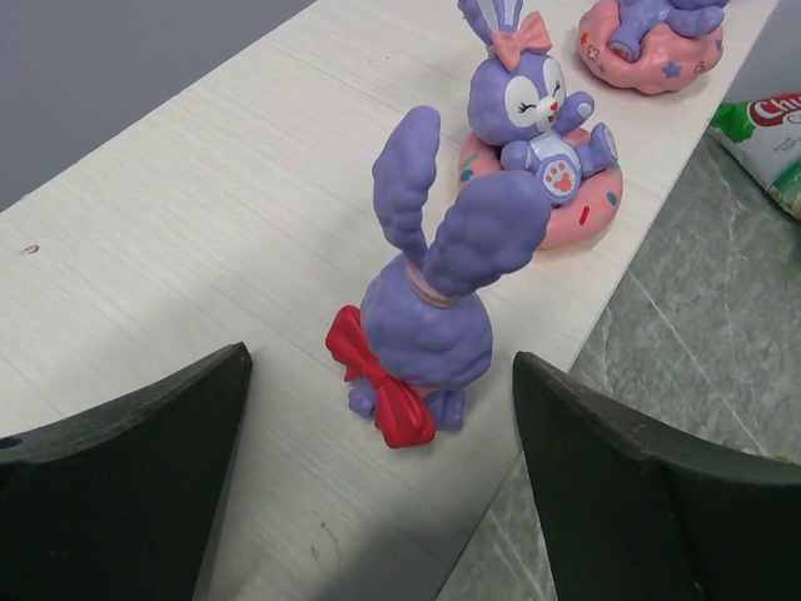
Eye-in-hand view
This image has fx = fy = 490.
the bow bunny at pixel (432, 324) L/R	right
